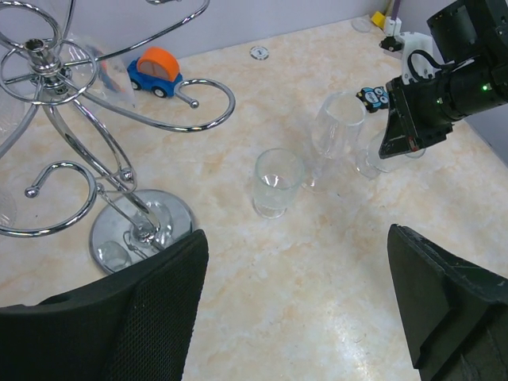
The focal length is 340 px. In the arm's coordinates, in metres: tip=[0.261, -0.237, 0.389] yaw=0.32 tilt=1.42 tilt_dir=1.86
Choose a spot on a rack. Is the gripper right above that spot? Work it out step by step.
Rack: at (139, 233)
Going straight down, the gripper lands at: (248, 346)
Error right in the picture ≈ -0.164 m
Error up in the picture ≈ 0.137 m
Picture right, in the arm's axes = (cos(yaw), sin(yaw)) = (cos(0.32), sin(0.32)) = (0.949, 0.315)
Picture up, in the arm's axes = (-sin(yaw), cos(yaw)) = (-0.315, 0.949)
Move = error right * picture right + error up * picture up = -0.164 * (0.949, 0.315) + 0.137 * (-0.315, 0.949) = (-0.199, 0.078) m
New position = tip + move = (0.261, -0.237) + (-0.199, 0.078) = (0.062, -0.159) m
Distance to move = sqrt((-0.199)^2 + 0.078^2) = 0.214 m
Lined up (within 0.02 m)? 0.214 >= 0.02, so no
